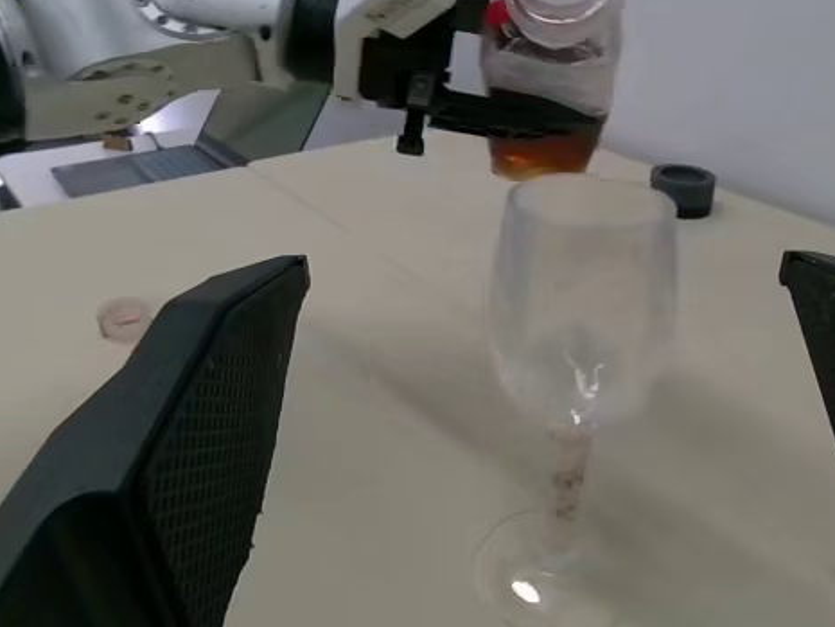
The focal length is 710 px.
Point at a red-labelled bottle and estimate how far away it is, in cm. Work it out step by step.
Pixel: (553, 58)
Edge pixels: (480, 58), (618, 58)
Size in pixels = 618 - 480 = 138 px
Real size ≈ 5.6 cm
Depth = focal length * real size / size in pixels = 710 * 5.6 / 138 = 28.8 cm
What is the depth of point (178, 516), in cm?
6.2
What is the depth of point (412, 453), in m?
0.362
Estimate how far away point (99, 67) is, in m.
0.273
